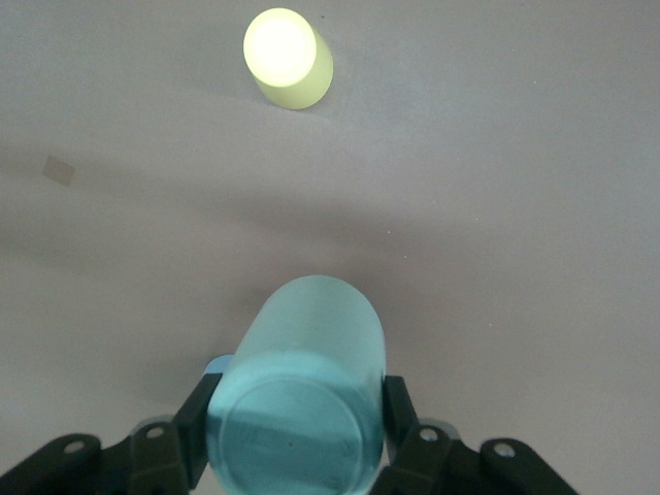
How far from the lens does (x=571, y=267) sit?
41.5 centimetres

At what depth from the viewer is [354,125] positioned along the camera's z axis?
1.286 ft

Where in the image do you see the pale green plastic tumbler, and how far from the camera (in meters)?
(300, 398), 0.120 meters

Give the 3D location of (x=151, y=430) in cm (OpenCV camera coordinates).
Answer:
(-5.2, 5.2, 11.4)

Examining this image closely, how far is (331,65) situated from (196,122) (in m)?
0.145

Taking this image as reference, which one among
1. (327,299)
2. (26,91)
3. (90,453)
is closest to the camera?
(90,453)

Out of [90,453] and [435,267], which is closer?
[90,453]

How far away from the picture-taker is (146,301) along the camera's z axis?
17.63 inches

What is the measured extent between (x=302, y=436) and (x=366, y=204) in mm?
309

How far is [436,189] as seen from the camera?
402 millimetres

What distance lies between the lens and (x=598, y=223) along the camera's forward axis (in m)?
0.402

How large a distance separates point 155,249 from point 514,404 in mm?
440

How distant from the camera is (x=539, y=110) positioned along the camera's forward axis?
38.0cm

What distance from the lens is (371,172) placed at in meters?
0.402

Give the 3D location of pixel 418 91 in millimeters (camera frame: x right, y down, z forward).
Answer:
(82, -152, 382)

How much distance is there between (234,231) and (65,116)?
0.676 ft

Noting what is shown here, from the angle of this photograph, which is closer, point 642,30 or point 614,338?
point 642,30

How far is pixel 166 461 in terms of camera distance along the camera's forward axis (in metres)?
0.100
